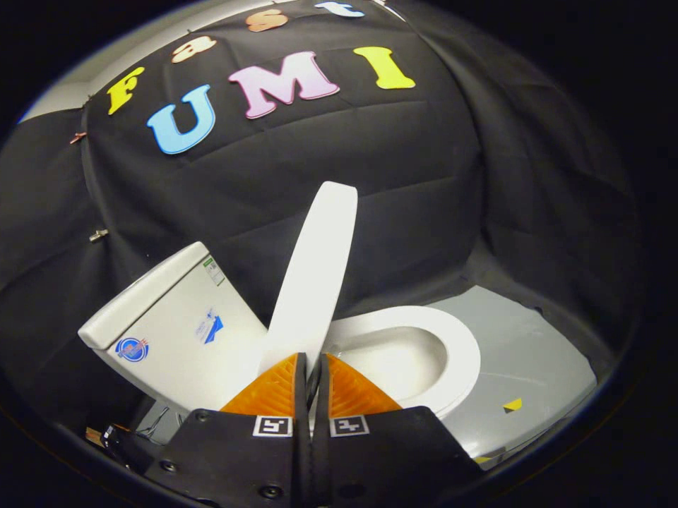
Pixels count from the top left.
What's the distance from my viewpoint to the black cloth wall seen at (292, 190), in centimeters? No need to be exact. 76 centimeters.
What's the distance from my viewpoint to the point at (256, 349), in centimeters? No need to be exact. 44 centimeters.
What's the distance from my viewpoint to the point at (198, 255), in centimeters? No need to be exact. 40 centimeters.
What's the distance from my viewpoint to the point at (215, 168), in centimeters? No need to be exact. 70 centimeters.
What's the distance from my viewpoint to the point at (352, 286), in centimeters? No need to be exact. 95 centimeters.
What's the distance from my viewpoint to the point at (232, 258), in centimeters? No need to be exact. 85 centimeters.
